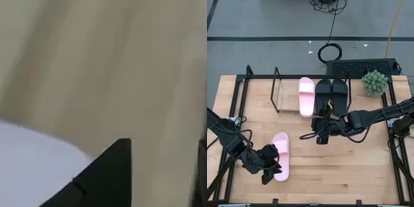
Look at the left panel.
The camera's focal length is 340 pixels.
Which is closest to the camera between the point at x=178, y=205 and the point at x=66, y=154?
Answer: point at x=66, y=154
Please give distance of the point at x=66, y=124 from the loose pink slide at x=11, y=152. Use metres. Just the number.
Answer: 0.055
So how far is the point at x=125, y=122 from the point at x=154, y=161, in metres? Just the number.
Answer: 0.043
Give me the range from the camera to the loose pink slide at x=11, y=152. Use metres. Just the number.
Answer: 0.213
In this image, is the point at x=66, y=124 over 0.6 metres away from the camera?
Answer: No.
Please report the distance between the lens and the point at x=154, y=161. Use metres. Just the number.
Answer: 0.286
